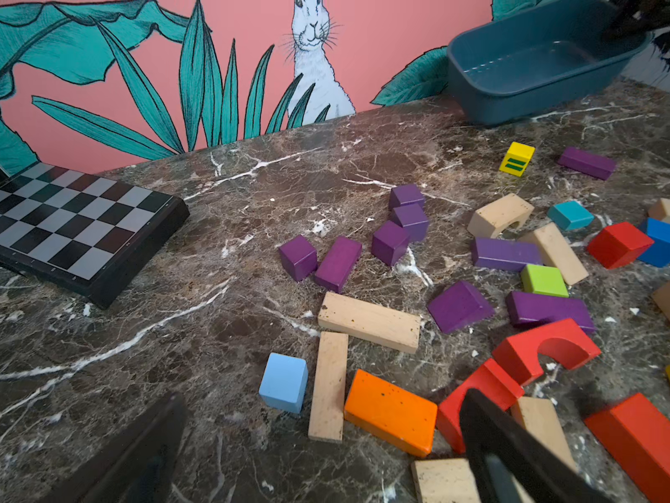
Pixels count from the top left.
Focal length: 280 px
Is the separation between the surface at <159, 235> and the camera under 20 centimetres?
no

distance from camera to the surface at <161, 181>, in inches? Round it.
16

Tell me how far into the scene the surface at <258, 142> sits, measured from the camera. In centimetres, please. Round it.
47

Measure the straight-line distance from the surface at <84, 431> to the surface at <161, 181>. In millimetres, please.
315

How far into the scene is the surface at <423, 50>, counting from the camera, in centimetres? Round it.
54

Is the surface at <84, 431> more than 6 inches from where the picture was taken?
yes

